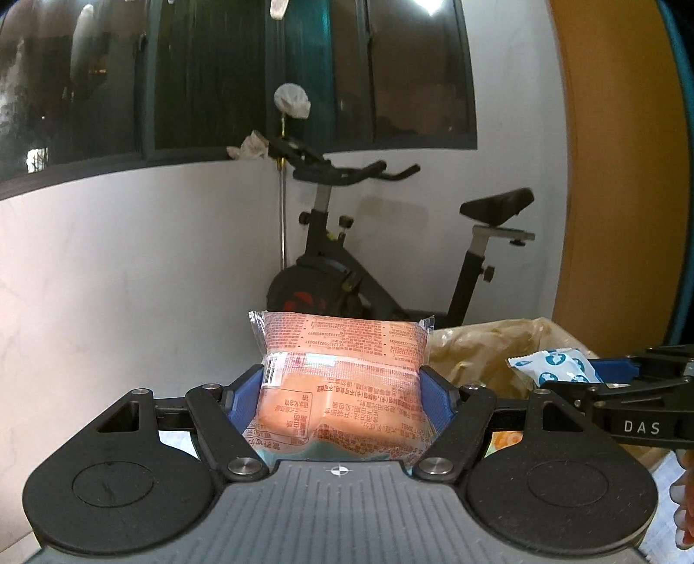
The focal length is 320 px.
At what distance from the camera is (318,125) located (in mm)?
1505

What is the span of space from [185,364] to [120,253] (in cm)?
50.6

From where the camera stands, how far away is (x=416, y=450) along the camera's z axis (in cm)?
11.5

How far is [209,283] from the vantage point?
1231mm

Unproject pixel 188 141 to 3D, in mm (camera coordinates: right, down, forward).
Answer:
(-624, -624, 1162)

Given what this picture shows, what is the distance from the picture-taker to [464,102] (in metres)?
1.059

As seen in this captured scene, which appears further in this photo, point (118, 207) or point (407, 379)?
point (118, 207)

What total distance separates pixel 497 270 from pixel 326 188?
2.378 feet

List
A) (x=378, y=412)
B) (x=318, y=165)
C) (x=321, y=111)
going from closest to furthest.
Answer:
(x=378, y=412)
(x=318, y=165)
(x=321, y=111)

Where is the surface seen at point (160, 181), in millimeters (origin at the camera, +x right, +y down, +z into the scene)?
(-626, -381, 984)

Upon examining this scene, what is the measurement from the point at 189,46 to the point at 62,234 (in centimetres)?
100.2

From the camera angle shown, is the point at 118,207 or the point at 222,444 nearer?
the point at 222,444

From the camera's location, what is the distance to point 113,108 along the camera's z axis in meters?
0.856

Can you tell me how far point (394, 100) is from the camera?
1256 mm

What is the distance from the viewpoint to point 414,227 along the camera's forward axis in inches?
50.99

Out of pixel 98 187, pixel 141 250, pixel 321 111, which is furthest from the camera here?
pixel 321 111

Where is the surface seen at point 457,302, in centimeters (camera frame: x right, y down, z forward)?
(40.3, 4.4, 102.7)

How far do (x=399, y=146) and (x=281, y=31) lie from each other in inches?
40.49

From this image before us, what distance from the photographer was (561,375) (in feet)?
0.562

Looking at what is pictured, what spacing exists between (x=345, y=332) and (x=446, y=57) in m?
1.389

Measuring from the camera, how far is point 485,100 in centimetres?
97.6

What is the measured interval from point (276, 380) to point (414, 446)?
62 mm

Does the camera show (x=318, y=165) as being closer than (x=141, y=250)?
No
